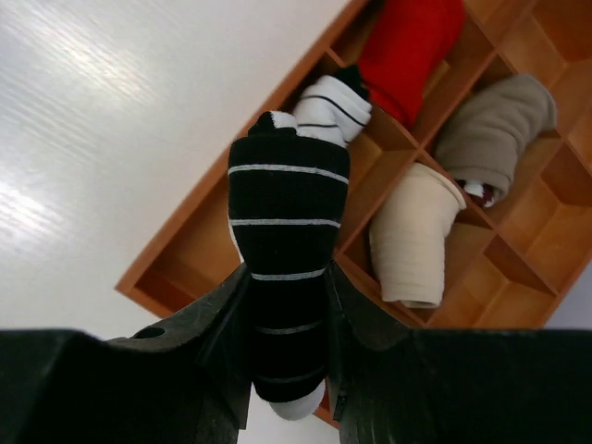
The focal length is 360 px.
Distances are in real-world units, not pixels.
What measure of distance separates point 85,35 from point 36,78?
3.7 cm

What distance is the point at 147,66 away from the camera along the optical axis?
0.221m

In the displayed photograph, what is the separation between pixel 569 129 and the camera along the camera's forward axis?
0.259m

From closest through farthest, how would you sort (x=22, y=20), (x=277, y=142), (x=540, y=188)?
(x=277, y=142), (x=22, y=20), (x=540, y=188)

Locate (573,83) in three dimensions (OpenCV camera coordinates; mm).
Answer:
(212, -107, 282)

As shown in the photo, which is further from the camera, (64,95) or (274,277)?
(64,95)

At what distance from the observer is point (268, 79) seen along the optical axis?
0.791 ft

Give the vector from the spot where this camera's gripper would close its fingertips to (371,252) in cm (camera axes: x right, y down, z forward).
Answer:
(5.2, 0.4, 10.1)

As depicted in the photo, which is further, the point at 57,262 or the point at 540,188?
the point at 540,188

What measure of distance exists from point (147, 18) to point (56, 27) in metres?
0.050

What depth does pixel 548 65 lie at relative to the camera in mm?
297

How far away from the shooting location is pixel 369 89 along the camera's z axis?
20.8 centimetres

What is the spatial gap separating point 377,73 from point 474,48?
0.281ft

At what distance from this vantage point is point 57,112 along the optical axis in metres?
0.212

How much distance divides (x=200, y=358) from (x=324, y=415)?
0.668 ft

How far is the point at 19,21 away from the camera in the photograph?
201 millimetres

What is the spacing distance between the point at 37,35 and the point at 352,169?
20.7cm

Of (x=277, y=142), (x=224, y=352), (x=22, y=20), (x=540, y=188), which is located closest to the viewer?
(x=224, y=352)

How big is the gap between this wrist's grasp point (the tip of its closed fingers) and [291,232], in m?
0.037

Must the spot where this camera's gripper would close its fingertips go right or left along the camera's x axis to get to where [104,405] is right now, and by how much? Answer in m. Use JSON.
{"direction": "left", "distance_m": 0.016}

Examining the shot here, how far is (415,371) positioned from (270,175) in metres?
0.088

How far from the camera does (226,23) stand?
0.753ft

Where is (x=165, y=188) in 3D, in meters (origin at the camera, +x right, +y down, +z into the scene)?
(-0.089, -0.020, 0.233)

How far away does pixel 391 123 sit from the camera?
22.0 centimetres

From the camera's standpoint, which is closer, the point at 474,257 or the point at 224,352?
the point at 224,352

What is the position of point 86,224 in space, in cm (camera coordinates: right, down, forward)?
(-13.5, 0.3, 22.4)

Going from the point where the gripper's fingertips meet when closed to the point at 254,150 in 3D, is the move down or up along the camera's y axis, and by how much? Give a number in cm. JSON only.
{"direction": "up", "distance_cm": 4.0}
